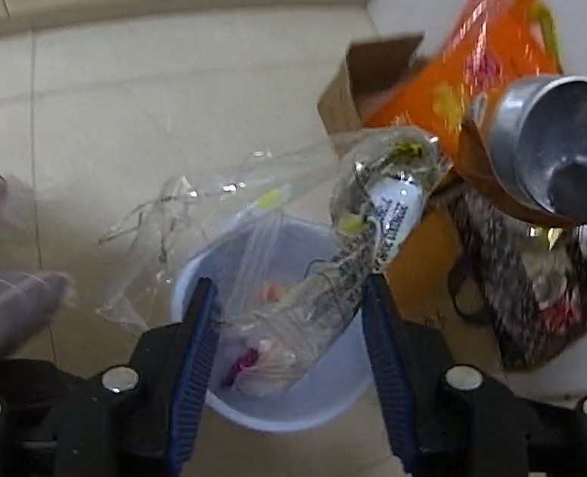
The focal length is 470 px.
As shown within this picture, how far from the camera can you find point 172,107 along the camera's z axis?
836 mm

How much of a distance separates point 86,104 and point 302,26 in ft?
1.662

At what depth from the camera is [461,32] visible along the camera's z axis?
25.64 inches

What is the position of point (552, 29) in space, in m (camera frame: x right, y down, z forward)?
(0.391, -0.297, 0.566)

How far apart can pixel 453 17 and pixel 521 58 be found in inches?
8.94

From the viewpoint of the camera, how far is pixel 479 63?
25.28 inches

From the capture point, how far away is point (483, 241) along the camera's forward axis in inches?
23.01

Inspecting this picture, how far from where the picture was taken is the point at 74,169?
29.61 inches

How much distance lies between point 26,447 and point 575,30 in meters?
0.732

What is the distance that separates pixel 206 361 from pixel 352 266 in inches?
1.62

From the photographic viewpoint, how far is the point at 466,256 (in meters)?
0.558

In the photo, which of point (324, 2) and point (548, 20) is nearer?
point (548, 20)

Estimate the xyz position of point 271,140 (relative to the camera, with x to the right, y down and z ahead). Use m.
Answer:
(-0.041, -0.186, 0.873)

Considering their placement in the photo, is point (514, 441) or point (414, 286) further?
point (414, 286)

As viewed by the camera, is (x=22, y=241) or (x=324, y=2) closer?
(x=22, y=241)

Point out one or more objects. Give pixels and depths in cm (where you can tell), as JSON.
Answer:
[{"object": "pale blue bin", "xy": [338, 406], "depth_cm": 50.4}, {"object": "crumpled clear plastic bottle", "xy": [365, 241]}]

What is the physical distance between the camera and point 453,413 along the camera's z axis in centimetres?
7.6

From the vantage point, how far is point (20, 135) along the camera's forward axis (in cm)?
73.7
